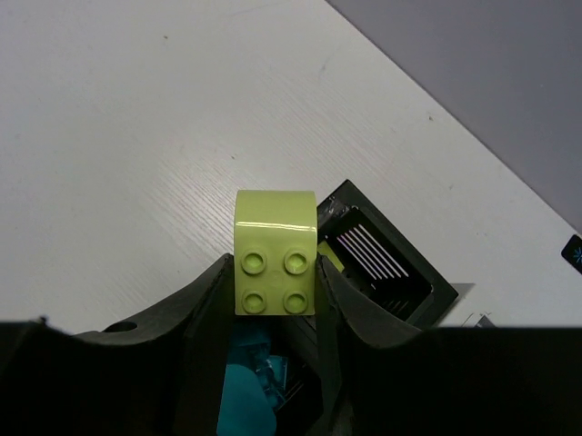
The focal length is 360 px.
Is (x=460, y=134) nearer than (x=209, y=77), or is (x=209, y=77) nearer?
(x=209, y=77)

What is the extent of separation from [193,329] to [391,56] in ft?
1.374

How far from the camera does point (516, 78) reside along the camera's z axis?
324 millimetres

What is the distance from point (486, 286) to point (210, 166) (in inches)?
12.38

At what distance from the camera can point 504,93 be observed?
344 millimetres

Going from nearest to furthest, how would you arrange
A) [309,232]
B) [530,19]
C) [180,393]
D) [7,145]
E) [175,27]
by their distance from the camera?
[180,393] → [309,232] → [530,19] → [7,145] → [175,27]

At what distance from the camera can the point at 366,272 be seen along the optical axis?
1.067ft

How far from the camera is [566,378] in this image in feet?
0.103

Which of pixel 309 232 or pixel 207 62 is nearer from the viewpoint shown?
pixel 309 232

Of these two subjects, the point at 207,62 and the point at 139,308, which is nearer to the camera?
the point at 139,308

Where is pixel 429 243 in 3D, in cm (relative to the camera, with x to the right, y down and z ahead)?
(14.6, 2.2, 37.5)

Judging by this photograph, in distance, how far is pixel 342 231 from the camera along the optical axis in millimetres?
290

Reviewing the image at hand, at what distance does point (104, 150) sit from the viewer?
0.351m

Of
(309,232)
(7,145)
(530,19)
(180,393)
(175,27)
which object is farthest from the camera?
(175,27)

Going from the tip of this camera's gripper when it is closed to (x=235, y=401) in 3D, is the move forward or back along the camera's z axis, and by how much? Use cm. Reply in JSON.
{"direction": "forward", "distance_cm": 7.6}

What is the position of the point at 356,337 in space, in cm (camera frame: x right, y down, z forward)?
(1.2, 2.2, 6.8)

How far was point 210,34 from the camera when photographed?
1.268 ft

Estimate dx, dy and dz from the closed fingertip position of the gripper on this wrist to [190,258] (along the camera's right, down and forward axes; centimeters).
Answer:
(-9.1, 1.7, 19.3)

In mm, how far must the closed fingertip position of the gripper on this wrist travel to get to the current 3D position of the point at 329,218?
91

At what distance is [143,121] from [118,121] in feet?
0.079

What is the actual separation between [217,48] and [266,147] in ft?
0.408

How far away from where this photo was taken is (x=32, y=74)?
1.165 feet

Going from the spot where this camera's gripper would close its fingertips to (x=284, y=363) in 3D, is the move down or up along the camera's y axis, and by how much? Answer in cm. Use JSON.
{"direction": "down", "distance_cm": 8.5}

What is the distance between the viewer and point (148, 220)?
1.128ft

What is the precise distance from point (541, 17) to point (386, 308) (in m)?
0.257

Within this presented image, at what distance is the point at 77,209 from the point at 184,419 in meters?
0.323

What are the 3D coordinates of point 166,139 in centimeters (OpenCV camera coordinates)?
(-12.6, -8.5, 36.0)
